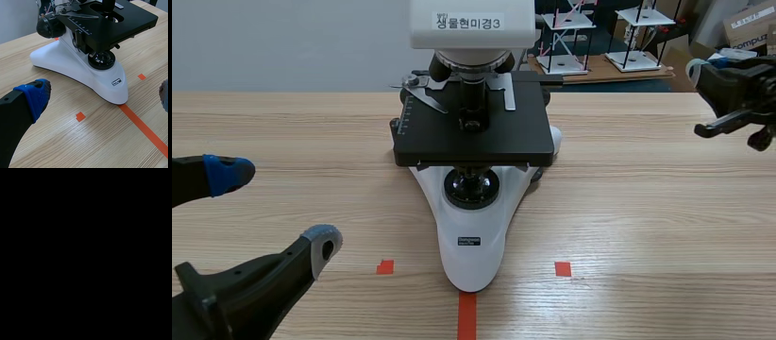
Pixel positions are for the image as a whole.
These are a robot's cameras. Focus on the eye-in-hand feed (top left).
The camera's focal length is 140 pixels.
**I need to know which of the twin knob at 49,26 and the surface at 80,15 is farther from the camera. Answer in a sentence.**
Between the surface at 80,15 and the twin knob at 49,26, the one that lies farther from the camera is the twin knob at 49,26.

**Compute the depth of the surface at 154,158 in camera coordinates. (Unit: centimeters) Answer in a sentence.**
The range from the camera to the surface at 154,158 is 25.5 centimeters.

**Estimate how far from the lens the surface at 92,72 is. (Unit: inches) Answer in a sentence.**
The range from the camera to the surface at 92,72 is 12.3 inches.

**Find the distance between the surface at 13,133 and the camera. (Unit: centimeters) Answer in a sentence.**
The surface at 13,133 lies at roughly 7.9 centimeters from the camera.

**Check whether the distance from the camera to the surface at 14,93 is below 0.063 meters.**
no

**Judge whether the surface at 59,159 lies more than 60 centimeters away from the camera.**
no

